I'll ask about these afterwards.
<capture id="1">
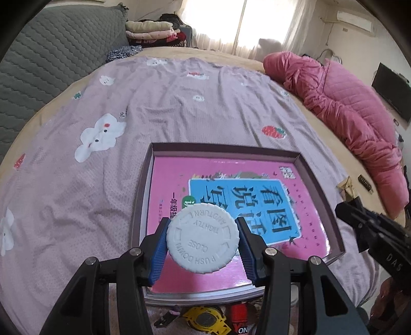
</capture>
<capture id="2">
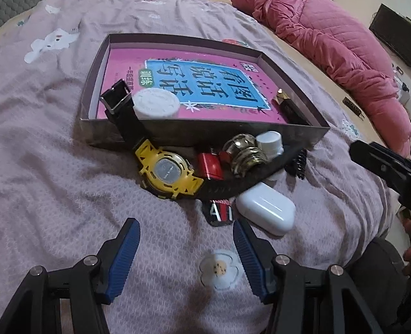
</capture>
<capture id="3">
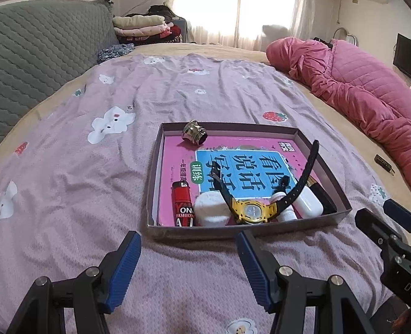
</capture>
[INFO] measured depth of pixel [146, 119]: 41 cm
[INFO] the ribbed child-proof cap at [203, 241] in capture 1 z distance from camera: 9 cm
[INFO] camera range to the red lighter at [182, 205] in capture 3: 23 cm
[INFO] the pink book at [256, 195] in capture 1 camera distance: 24 cm
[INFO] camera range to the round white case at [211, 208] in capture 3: 22 cm
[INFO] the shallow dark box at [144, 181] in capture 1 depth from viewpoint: 20 cm
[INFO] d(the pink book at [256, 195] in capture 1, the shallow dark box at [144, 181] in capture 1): 17 cm
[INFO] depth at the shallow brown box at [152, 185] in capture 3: 24 cm
